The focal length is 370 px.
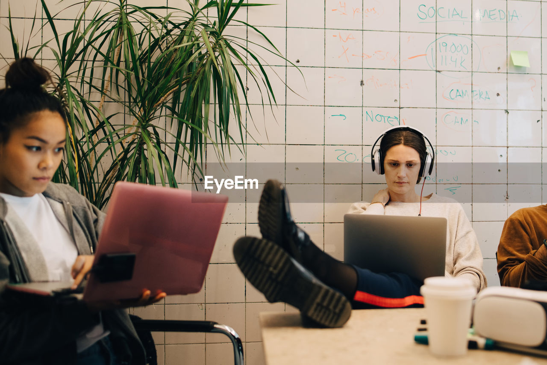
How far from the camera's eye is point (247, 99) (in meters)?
2.06

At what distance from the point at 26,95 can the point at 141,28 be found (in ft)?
3.76

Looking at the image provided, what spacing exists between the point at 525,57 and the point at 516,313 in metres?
2.14

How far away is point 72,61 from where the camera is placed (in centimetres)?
154

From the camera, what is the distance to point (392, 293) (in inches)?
41.3

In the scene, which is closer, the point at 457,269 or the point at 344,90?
the point at 457,269

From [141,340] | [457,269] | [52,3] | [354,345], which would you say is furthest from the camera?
[52,3]

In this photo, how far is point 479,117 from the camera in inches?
86.1

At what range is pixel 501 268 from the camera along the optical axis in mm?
1510

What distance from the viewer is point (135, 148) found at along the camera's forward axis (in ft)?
5.11

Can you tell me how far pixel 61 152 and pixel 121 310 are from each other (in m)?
0.49

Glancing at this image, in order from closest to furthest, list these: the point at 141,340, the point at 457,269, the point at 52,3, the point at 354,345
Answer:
1. the point at 354,345
2. the point at 141,340
3. the point at 457,269
4. the point at 52,3

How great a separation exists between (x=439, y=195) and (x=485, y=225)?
35 centimetres

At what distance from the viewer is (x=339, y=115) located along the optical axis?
2.11m

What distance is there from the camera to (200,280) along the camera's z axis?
1.06 metres

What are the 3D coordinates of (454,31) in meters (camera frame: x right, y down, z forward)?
(1.05, -0.88, 2.17)

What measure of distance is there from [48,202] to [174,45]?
913 millimetres

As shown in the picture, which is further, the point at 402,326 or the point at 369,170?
the point at 369,170

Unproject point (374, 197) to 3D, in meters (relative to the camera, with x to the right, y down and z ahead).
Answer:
(0.52, 0.08, 1.90)

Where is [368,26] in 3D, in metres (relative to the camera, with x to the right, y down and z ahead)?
(0.54, -0.88, 2.12)

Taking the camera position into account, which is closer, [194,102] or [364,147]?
[194,102]

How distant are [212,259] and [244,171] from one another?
52 cm

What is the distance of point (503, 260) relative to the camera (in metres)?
1.52
